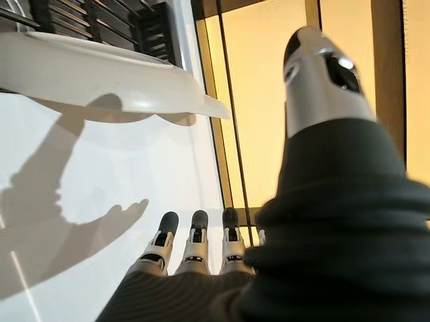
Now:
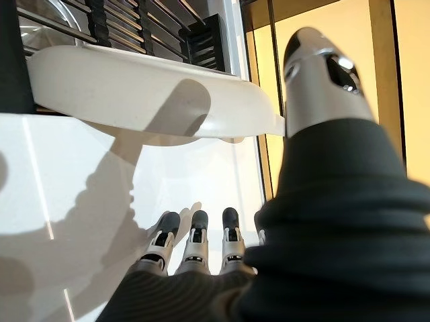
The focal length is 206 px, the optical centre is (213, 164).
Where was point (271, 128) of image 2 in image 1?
[199, 108]
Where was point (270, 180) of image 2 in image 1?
[226, 163]
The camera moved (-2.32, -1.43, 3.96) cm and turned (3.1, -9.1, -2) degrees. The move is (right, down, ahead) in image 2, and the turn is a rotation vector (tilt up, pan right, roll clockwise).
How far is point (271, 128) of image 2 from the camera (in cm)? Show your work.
Match in image 1: (199, 108)
Lens distortion: small
Without the rotation = (199, 108) rotated by (-3.1, 9.1, 2) degrees = (234, 120)
Disparity in x = 234 - 271 = -37 px
Pixels from centre = 234 - 213 = 21 px
Depth = (focal length * move right - pixels from centre * move ahead) / disparity = (206 * (-2.32) - 21 * 3.96) / (-37) = (-477.92 - 83.16) / (-37) = -561.08 / (-37) = 15.2 cm
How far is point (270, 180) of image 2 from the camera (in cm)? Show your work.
Match in image 1: (226, 163)
Lens distortion: small
Without the rotation = (226, 163) rotated by (-3.1, 9.1, 2) degrees = (259, 175)
Disparity in x = 259 - 270 = -11 px
Pixels from centre = 259 - 213 = 46 px
Depth = (focal length * move right - pixels from centre * move ahead) / disparity = (206 * (-2.32) - 46 * 3.96) / (-11) = (-477.92 - 182.16) / (-11) = -660.08 / (-11) = 60.0 cm
